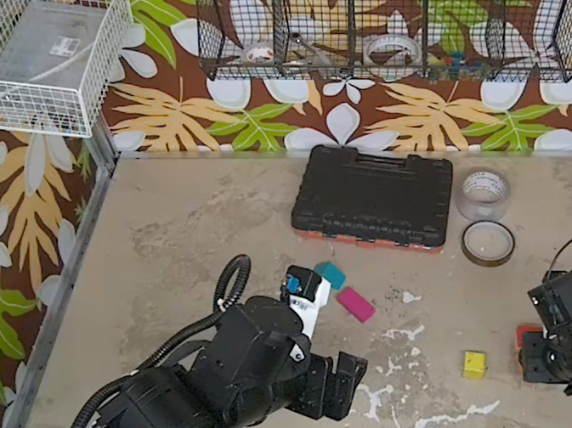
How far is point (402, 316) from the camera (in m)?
1.003
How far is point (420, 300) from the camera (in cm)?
102.7
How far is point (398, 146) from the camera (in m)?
1.264
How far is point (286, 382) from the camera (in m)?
0.605
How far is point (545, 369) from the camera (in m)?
0.811
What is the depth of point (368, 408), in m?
0.911
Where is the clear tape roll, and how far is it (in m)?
(483, 194), 1.165 m
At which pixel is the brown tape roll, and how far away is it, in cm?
(478, 262), 107.0 cm
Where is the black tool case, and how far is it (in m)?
(343, 194), 1.110 m
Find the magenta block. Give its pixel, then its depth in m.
(359, 307), 1.010 m
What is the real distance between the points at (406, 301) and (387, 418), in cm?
19.9
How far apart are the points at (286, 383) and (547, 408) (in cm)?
48.0
